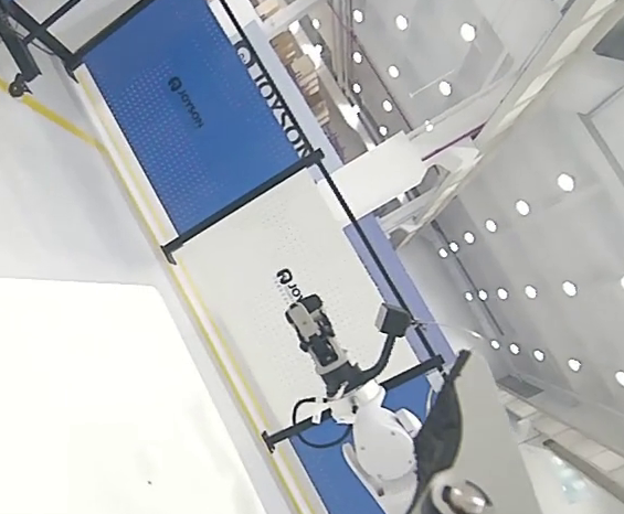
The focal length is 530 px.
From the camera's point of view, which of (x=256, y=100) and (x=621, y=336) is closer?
(x=256, y=100)

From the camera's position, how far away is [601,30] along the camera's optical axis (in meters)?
5.32

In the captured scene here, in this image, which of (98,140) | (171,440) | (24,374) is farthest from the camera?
(98,140)

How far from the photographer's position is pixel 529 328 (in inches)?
300.21

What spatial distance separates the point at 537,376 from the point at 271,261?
17.978 feet

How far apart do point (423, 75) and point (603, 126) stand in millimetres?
2037

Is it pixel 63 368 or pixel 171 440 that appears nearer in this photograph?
pixel 63 368

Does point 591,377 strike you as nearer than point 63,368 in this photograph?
No

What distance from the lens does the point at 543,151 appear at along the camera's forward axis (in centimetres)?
650.7

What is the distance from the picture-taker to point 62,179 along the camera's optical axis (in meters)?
2.41

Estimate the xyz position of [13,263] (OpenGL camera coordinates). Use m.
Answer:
(-0.975, -0.005, -1.601)

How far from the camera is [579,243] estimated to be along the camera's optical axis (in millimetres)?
6594

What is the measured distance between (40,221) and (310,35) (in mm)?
5539

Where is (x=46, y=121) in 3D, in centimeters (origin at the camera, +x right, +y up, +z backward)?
(-136.4, 73.0, -262.9)

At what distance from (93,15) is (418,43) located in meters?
4.34

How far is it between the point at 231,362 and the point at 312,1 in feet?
15.88

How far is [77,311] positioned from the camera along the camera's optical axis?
0.59 metres

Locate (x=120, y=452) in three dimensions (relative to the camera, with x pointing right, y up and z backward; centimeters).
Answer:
(-20.0, -21.0, -52.4)

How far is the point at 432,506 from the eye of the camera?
0.08 meters

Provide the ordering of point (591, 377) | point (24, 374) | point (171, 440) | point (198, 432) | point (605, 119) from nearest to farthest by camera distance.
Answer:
point (24, 374) < point (171, 440) < point (198, 432) < point (605, 119) < point (591, 377)

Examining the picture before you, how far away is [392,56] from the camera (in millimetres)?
6913

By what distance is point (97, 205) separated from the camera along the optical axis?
2.70m

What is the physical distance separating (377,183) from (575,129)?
1954 millimetres
